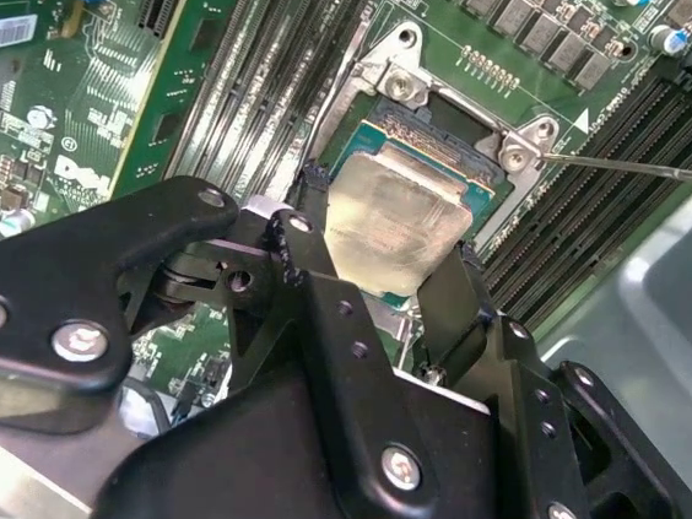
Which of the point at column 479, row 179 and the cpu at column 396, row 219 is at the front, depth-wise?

Pretty sure it's the cpu at column 396, row 219.

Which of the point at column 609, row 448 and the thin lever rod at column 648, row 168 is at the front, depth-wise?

Pretty sure it's the point at column 609, row 448.

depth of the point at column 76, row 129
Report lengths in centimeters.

16.6 cm.

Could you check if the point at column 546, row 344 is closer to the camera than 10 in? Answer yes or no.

Yes.

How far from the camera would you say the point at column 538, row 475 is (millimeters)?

About 72 mm from the camera.

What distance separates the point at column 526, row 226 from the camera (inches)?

Somewhere near 7.0 in.

